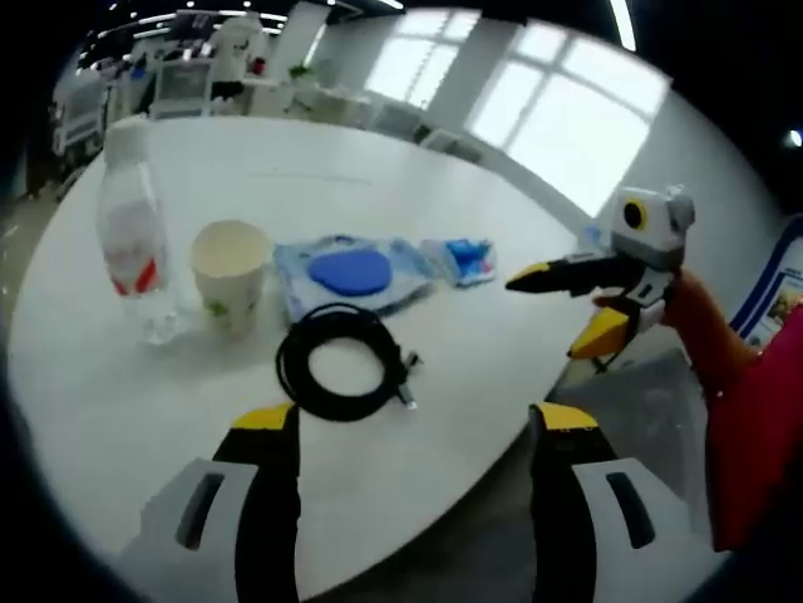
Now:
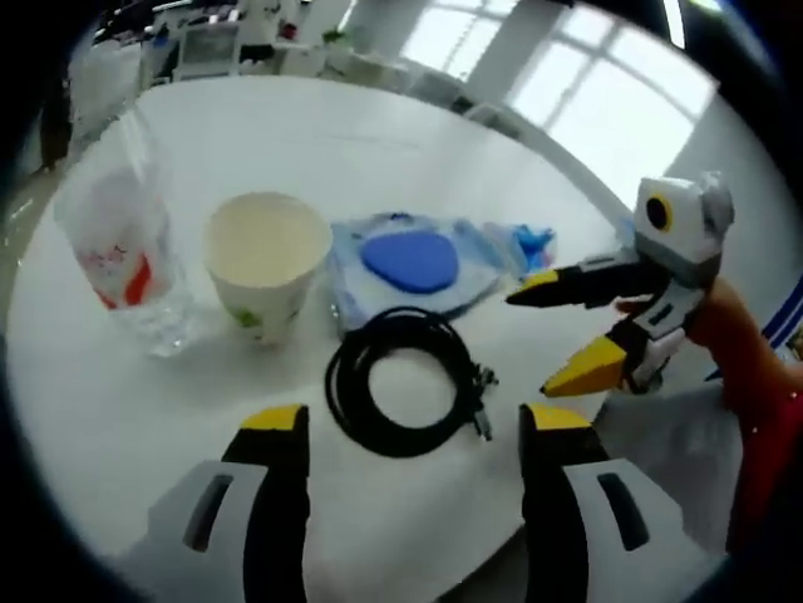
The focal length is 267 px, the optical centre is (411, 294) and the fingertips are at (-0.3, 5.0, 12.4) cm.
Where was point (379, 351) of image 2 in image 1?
[319, 339]
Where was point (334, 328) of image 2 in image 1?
[283, 321]
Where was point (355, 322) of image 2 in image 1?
[298, 316]
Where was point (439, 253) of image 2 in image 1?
[375, 265]
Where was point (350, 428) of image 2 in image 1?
[297, 398]
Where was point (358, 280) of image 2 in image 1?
[304, 288]
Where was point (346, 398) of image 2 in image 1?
[292, 374]
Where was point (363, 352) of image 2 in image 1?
[306, 340]
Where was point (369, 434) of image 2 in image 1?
[313, 402]
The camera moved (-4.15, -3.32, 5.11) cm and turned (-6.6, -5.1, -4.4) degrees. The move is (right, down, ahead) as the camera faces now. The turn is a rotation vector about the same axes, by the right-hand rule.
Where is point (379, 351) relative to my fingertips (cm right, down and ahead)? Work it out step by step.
Same point in image 1: (319, 339)
Lens distortion: small
Corrected for the turn = (319, 339) rotated by (6.6, 5.1, 4.4) degrees = (344, 301)
Disparity in y = 301 - 351 = -50 px
Pixels from centre = 301 - 294 = 7 px
Depth = (focal length * move down - pixels from centre * move ahead) / disparity = (267 * (-3.32) - 7 * 5.11) / (-50) = (-886.44 - 35.77) / (-50) = -922.21 / (-50) = 18.4 cm
Right of the camera = (x - centre x) * depth / focal length = (379 - 411) * 18.4 / 267 = -2.2 cm
Down from the camera = (y - centre y) * depth / focal length = (351 - 294) * 18.4 / 267 = 3.9 cm
From the fingertips = (right, down, depth) - fingertips = (-2.2, 3.9, 18.4) - (-0.3, 5.0, 12.4) = (-1.9, -1.1, 6.0) cm
Between the fingers? no
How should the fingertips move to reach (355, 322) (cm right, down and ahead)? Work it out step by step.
Same point in image 1: (298, 316)
Lens distortion: small
Corrected for the turn = (298, 316) rotated by (6.6, 5.1, 4.4) degrees = (325, 277)
Disparity in y = 277 - 322 = -45 px
Pixels from centre = 277 - 294 = -17 px
Depth = (focal length * move down - pixels from centre * move ahead) / disparity = (267 * (-3.32) - (-17) * 5.11) / (-45) = (-886.44 - (-86.87)) / (-45) = -799.57 / (-45) = 17.8 cm
Right of the camera = (x - centre x) * depth / focal length = (355 - 411) * 17.8 / 267 = -3.7 cm
Down from the camera = (y - centre y) * depth / focal length = (322 - 294) * 17.8 / 267 = 1.9 cm
From the fingertips = (right, down, depth) - fingertips = (-3.7, 1.9, 17.8) - (-0.3, 5.0, 12.4) = (-3.4, -3.1, 5.4) cm
Between the fingers? no
